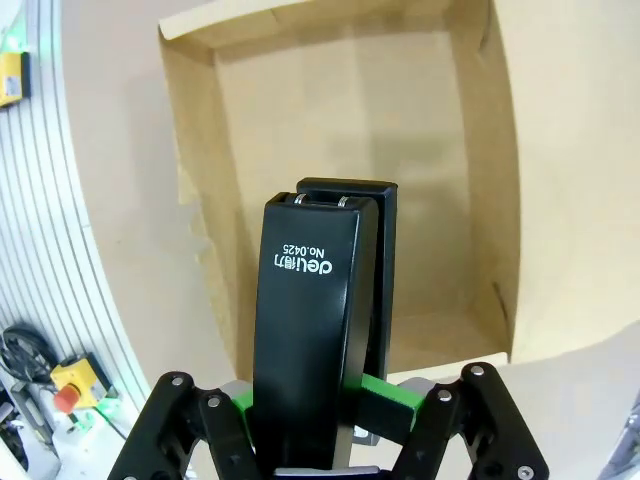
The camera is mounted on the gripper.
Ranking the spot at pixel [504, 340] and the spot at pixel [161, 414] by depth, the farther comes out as the spot at pixel [504, 340].
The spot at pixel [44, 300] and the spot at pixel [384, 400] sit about 24 inches from each other.
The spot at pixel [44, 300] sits 19 inches from the camera.
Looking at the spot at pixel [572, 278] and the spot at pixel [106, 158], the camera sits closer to the spot at pixel [572, 278].
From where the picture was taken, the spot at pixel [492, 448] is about 3 inches away.
